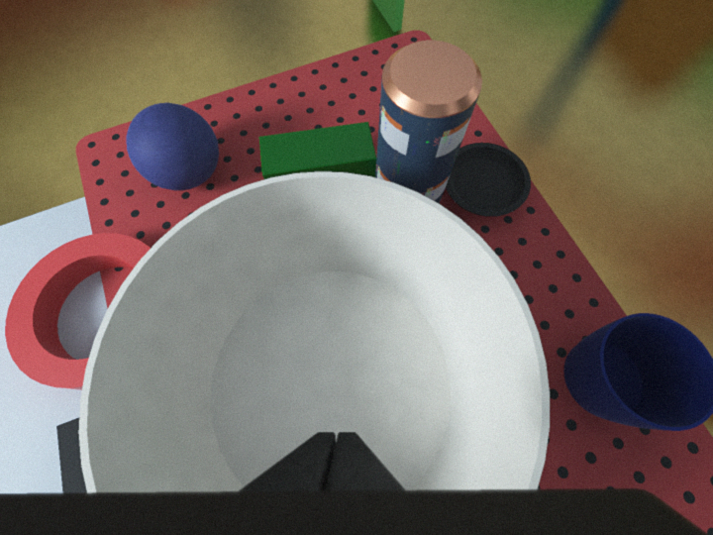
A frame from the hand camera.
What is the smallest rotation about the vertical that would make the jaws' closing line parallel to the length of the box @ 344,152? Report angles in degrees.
9
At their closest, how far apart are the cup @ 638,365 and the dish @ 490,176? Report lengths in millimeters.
106
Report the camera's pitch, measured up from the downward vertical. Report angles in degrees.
21
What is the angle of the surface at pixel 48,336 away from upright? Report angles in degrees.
0
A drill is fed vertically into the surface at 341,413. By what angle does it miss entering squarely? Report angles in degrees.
0
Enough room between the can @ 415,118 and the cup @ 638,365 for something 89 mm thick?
Yes
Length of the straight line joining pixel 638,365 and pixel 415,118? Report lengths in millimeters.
234
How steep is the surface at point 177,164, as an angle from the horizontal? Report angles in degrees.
64
